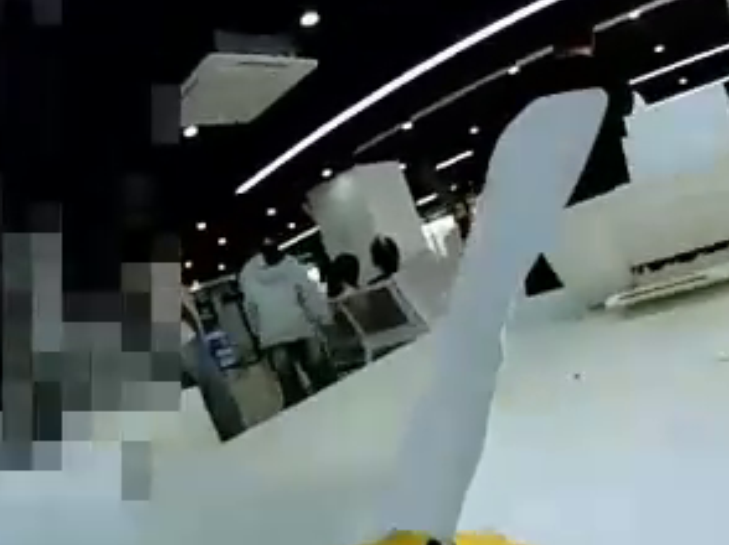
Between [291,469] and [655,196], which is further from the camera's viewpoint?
[655,196]

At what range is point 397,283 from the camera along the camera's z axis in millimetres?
1635

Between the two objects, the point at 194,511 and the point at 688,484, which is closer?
the point at 688,484

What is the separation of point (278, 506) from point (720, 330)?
40.6cm

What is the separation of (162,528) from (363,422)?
0.254 m

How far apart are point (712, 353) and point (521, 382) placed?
0.634 feet

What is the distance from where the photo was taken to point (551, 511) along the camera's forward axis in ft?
0.764

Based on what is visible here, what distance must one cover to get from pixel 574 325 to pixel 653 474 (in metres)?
0.432

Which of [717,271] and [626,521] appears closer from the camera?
[626,521]

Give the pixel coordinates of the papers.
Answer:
[472,328]

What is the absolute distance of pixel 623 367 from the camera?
0.400 m

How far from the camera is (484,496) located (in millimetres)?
282

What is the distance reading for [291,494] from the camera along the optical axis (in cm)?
41.5

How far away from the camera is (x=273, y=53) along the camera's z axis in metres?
3.096

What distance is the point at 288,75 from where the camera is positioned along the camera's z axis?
3.338m

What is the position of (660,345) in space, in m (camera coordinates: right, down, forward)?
(0.263, 0.064, 0.410)

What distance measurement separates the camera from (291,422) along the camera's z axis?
2.306 ft

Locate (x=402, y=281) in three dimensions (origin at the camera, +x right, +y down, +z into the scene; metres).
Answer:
(0.121, 0.027, 1.646)
